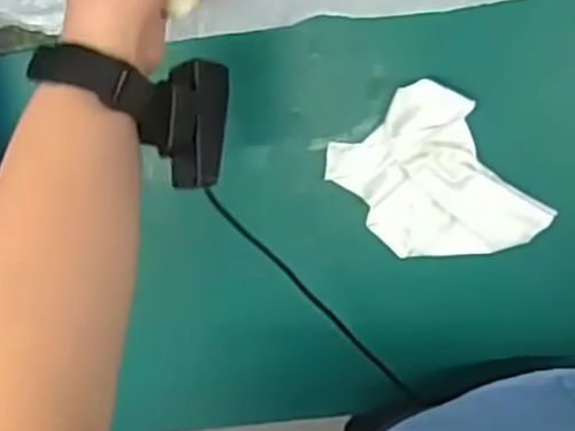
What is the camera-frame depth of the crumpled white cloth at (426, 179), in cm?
53.9
